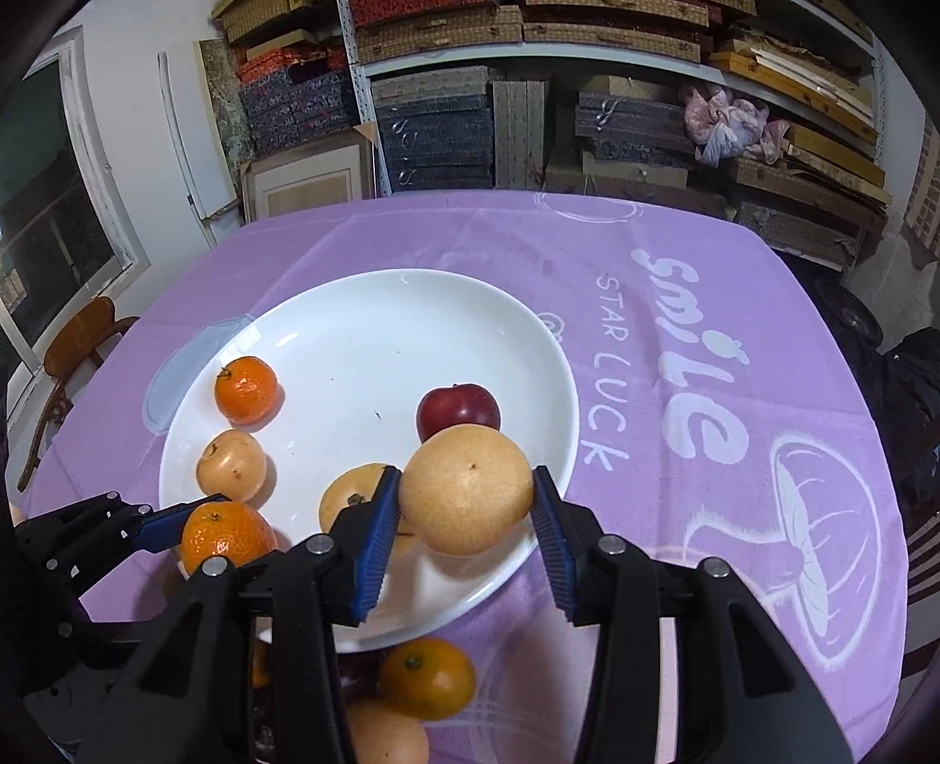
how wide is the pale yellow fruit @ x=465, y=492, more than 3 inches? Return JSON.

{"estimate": false}

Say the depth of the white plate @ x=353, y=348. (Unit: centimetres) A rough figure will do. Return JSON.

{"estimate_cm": 26}

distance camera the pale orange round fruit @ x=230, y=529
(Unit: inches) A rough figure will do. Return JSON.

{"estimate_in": 5}

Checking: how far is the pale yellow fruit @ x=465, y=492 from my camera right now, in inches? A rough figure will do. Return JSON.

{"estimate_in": 4}

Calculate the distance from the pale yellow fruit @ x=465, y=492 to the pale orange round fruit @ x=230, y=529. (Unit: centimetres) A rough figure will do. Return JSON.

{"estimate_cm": 10}

